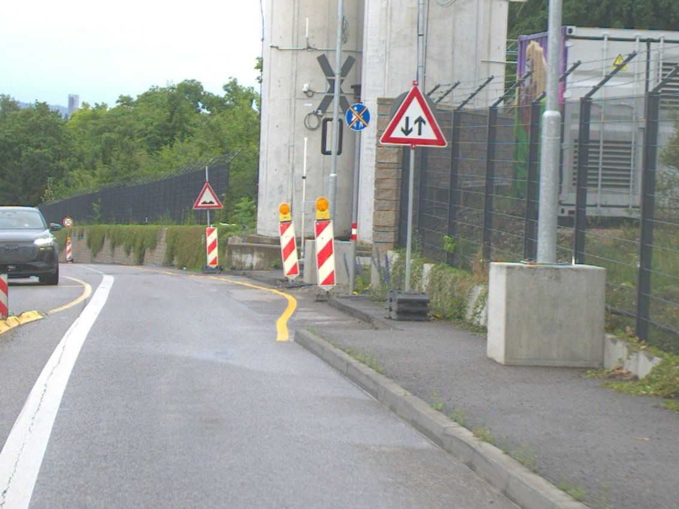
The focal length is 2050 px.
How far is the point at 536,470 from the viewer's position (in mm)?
10517

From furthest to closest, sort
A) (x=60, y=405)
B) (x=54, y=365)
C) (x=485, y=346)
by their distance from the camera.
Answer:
1. (x=485, y=346)
2. (x=54, y=365)
3. (x=60, y=405)

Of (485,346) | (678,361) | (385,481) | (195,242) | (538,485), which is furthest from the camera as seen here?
(195,242)

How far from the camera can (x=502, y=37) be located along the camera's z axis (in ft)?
186

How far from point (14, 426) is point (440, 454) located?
9.77 feet

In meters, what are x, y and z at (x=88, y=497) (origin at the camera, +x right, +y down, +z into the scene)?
(-1.28, 1.23, 10.42)

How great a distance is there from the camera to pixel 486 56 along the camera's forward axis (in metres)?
53.3

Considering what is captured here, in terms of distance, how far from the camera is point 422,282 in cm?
2927

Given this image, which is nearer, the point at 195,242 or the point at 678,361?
the point at 678,361

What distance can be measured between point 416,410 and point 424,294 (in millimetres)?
13953

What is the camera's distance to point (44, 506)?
33.3 feet

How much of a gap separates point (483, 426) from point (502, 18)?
4490 cm

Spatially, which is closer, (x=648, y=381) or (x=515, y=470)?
(x=515, y=470)

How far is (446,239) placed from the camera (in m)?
28.4

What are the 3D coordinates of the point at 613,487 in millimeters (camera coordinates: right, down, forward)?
(1374, 1164, 10347)

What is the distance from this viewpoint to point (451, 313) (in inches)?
1042

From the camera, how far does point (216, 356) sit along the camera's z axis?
803 inches

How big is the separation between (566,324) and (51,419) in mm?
5031

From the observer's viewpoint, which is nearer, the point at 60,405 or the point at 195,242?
the point at 60,405

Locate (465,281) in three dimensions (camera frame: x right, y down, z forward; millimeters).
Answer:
(1581, 334, 25764)

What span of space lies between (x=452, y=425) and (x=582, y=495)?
10.8ft

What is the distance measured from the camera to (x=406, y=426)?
14033mm

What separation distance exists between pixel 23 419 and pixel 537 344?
5.02m
